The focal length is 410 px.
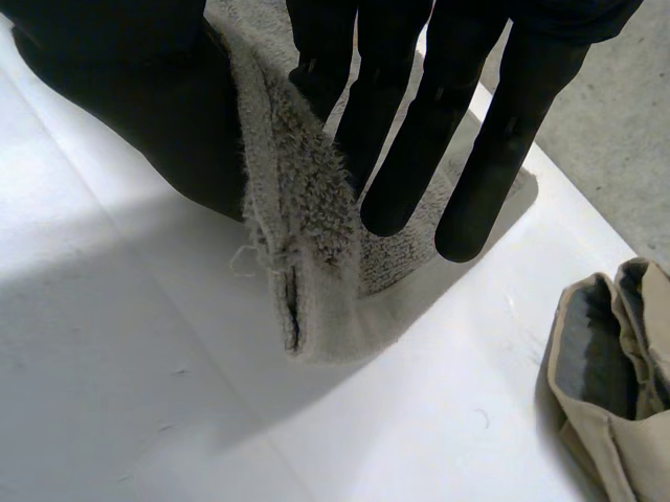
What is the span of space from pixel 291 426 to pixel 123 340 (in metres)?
0.06

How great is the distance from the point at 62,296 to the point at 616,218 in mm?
601

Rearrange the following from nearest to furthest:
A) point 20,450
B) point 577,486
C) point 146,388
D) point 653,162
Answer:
1. point 20,450
2. point 146,388
3. point 577,486
4. point 653,162

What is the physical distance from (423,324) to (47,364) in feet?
0.48

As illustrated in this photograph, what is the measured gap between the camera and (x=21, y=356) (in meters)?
0.10

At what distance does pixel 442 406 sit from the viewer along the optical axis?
17.0 cm

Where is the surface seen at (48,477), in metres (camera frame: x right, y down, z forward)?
(-0.062, 0.051, 0.090)

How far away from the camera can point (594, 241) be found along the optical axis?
43.5 cm

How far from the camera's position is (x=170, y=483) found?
0.333 feet

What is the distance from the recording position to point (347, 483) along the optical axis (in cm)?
12.8

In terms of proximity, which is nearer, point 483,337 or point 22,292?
point 22,292

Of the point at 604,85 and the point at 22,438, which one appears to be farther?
the point at 604,85

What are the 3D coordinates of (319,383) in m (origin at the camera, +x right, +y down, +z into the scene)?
(-0.004, 0.047, 0.143)

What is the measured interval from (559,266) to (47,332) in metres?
0.34

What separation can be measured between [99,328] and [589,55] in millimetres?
577

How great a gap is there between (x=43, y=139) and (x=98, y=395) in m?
0.09

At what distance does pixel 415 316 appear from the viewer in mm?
191

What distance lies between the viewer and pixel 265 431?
0.12 m

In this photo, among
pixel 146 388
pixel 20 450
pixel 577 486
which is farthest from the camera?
pixel 577 486

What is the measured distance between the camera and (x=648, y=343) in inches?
7.39

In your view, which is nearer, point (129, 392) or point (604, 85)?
point (129, 392)

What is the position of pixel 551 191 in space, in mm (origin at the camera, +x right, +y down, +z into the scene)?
(238, -60, 443)

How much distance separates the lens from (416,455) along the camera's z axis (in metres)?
0.15
